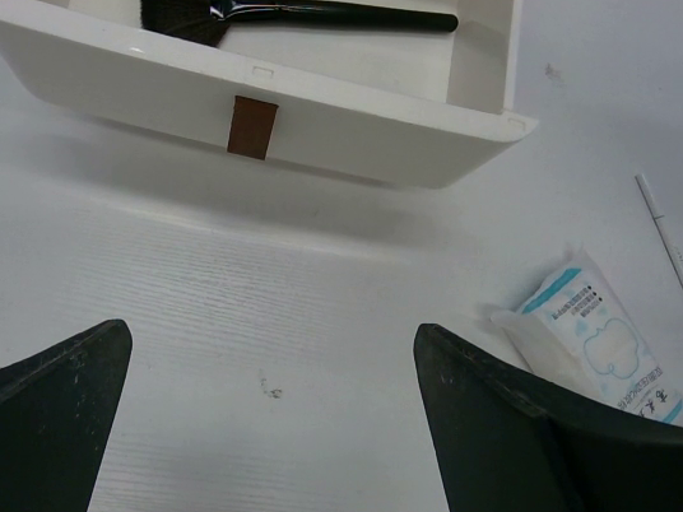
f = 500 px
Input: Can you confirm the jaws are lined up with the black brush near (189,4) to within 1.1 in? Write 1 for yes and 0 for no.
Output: 0
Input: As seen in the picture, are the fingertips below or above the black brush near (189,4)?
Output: below
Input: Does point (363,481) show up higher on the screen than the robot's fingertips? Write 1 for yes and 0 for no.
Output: 0
